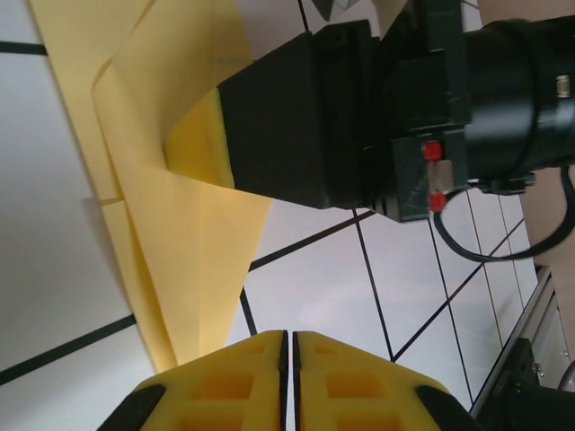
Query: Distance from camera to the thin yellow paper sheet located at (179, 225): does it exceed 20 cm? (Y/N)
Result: N
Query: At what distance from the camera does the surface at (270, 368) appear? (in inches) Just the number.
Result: 2.8
